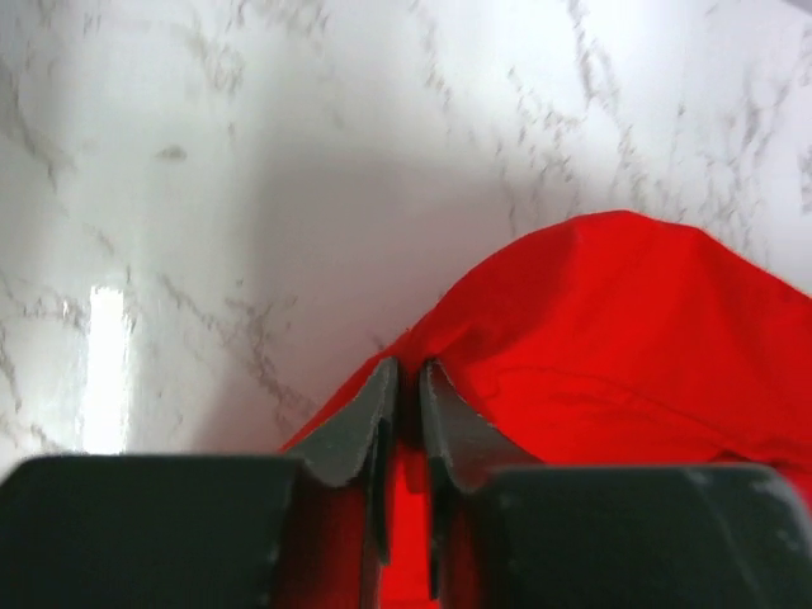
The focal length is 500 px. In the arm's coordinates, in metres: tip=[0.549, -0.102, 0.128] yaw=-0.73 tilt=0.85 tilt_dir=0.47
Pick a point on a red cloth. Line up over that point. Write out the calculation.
Red cloth: pixel (615, 339)
Going straight down, the gripper lands at: (327, 322)
Gap right in the image ~ 0.149 m
Gap up in the image ~ -0.012 m
Image right, in the arm's axes = (cos(yaw), sin(yaw)) = (cos(-0.73), sin(-0.73)) = (0.745, -0.667)
Image up, in the arm's axes = (-sin(yaw), cos(yaw)) = (0.667, 0.745)
Move = gap right * image right + gap up * image up = 0.149 * (0.745, -0.667) + (-0.012) * (0.667, 0.745) = (0.103, -0.108) m
Target = tip + move = (0.549, -0.102) + (0.103, -0.108) = (0.652, -0.210) m
Length of the move = sqrt(0.103**2 + (-0.108)**2) = 0.149 m
Lined up to begin with (within 0.02 m)? 0.149 >= 0.02, so no
